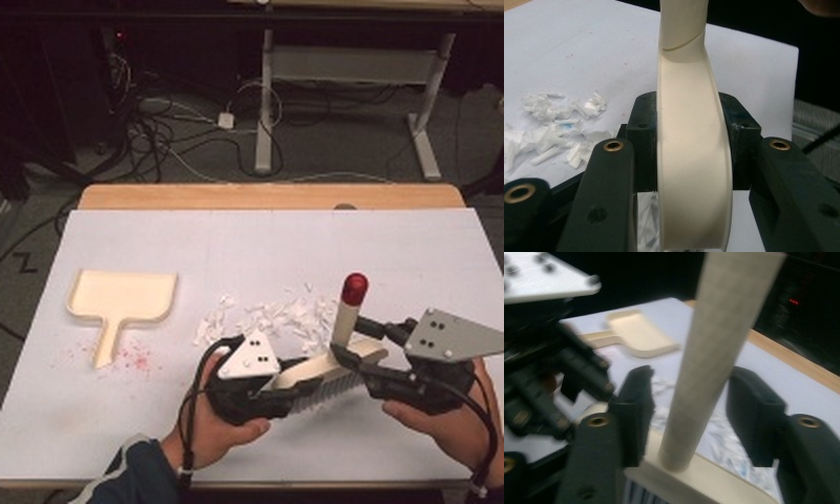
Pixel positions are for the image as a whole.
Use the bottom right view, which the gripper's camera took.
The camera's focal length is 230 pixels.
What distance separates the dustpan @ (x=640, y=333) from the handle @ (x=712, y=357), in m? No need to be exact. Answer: 0.44
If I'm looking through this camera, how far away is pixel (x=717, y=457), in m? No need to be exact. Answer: 0.29
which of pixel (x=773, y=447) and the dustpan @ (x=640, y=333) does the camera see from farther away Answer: dustpan @ (x=640, y=333)
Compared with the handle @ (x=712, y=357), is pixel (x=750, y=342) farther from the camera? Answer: Yes.
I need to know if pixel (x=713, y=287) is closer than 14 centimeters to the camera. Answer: Yes.
